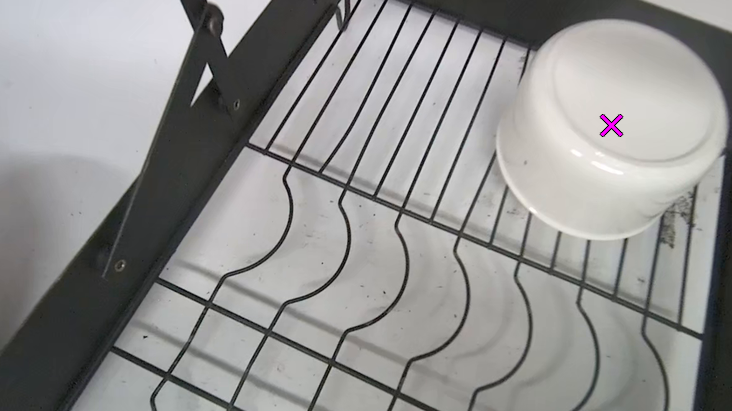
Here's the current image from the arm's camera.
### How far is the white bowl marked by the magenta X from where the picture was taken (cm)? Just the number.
20.2

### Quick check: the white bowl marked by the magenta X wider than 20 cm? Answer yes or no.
no

